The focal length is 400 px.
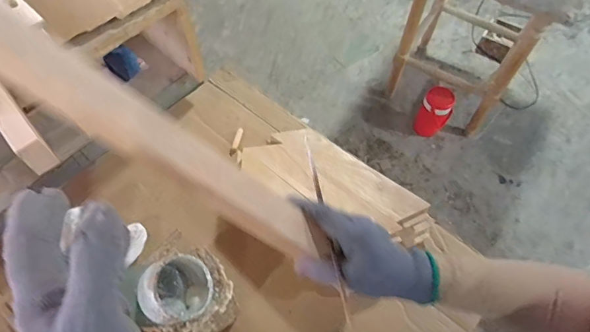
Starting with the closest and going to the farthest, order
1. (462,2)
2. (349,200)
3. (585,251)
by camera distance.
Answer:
(349,200) → (585,251) → (462,2)

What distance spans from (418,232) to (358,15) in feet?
5.686

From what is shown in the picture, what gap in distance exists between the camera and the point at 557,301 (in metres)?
0.374

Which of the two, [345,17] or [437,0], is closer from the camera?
[437,0]

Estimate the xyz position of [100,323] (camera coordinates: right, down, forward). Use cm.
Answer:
(-10.1, 8.2, 20.6)

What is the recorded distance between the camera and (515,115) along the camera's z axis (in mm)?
1870

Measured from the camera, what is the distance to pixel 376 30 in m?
2.155

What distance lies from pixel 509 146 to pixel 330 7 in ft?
3.828

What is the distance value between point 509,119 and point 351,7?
995 millimetres

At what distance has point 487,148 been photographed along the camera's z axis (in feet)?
5.853

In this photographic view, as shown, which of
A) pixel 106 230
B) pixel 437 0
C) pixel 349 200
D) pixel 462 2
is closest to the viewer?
pixel 106 230

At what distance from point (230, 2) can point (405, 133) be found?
3.868 ft

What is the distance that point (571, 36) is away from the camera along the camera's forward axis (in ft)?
6.992

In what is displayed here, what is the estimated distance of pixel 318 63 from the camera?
6.426ft

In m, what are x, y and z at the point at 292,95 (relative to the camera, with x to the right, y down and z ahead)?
(-0.012, -0.326, 1.870)

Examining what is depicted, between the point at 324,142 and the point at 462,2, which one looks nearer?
the point at 324,142

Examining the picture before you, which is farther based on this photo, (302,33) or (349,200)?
(302,33)

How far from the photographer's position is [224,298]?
0.565 m

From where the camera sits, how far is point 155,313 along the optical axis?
1.613 ft

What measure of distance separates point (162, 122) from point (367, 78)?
1.722 metres

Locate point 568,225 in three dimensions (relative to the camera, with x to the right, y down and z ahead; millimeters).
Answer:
(1096, 239, 1636)

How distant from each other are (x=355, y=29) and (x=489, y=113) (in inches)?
30.86

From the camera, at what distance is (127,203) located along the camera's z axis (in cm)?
75.9
